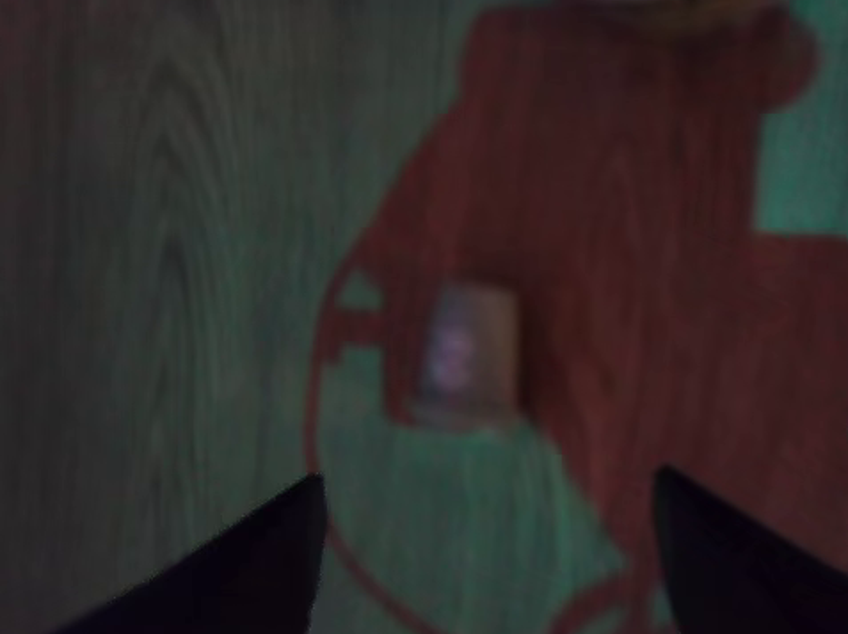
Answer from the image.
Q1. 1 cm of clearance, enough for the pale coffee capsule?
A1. no

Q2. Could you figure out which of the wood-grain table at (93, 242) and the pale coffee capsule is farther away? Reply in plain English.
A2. From the camera's viewpoint, the farther of the wood-grain table and the pale coffee capsule is the wood-grain table.

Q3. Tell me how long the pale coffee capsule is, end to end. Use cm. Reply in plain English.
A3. The physical length of the pale coffee capsule comes to roughly 4.4 cm.

